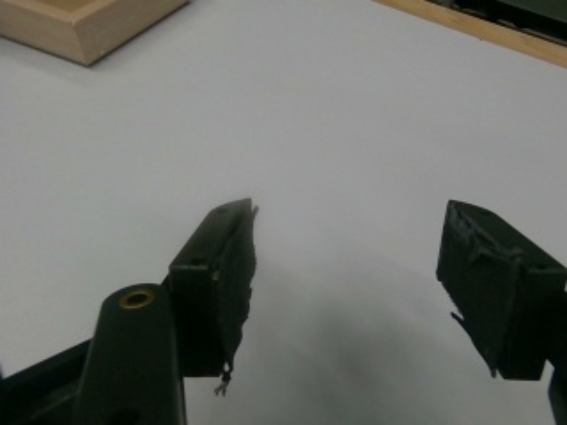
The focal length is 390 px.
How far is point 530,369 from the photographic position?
70 millimetres

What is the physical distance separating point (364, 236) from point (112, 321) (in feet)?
0.416

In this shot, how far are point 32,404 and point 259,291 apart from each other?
0.096m

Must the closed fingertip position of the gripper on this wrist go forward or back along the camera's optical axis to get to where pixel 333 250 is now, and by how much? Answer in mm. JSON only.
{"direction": "forward", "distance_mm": 57}

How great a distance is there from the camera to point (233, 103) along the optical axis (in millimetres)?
229

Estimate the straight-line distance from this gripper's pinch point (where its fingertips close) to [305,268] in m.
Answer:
0.054

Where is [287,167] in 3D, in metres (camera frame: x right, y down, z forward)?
(0.003, -0.023, 0.199)

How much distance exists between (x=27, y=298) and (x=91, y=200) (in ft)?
0.158

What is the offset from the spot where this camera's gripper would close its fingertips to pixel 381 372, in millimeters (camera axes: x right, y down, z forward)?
(19, 51, 25)

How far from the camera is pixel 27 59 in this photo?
0.243 meters

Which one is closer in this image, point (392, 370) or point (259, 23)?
point (392, 370)

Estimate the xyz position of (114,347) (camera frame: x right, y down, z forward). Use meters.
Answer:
(-0.025, 0.020, 0.059)

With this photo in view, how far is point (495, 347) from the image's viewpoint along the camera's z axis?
72 mm

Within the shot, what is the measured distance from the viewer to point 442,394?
133mm

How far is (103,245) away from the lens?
0.163 m

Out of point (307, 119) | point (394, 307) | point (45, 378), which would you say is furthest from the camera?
point (307, 119)

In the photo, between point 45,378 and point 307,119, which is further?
point 307,119

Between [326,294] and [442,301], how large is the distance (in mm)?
48

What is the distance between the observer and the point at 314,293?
0.508 feet

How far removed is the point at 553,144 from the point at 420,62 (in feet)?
0.353

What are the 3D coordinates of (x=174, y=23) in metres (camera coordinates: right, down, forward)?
(-0.078, -0.137, 0.284)

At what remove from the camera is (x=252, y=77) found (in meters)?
0.248

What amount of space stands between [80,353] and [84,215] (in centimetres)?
11.8

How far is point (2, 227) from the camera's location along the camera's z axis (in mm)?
166

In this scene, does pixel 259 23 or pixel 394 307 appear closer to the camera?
pixel 394 307

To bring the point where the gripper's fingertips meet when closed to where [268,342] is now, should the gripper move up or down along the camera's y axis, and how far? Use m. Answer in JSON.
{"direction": "down", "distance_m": 0.041}

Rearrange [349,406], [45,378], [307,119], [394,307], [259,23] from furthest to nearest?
[259,23] → [307,119] → [394,307] → [349,406] → [45,378]
